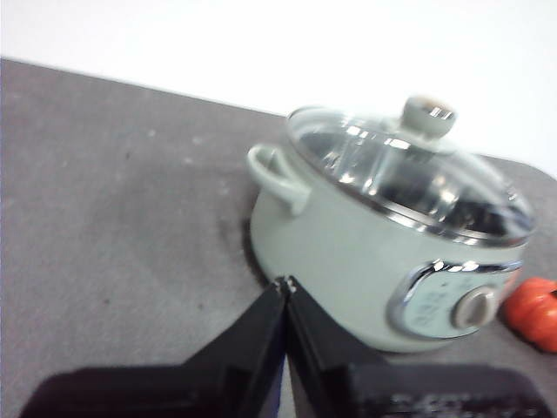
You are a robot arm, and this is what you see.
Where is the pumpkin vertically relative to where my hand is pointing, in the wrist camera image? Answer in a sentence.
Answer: Measured in the wrist cam image, the pumpkin's vertical distance from the end effector's aim line is 17.6 centimetres down.
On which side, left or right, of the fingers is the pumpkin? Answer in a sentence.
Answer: The side of the gripper that the pumpkin is on is the right.
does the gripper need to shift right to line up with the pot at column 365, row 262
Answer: Yes.
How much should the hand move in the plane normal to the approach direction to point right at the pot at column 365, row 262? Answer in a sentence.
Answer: The alignment correction needed for the pot at column 365, row 262 in the gripper's frame is 6.0 centimetres right and 6.8 centimetres down.
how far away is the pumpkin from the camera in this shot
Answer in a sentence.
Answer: The depth of the pumpkin is 41.9 centimetres.
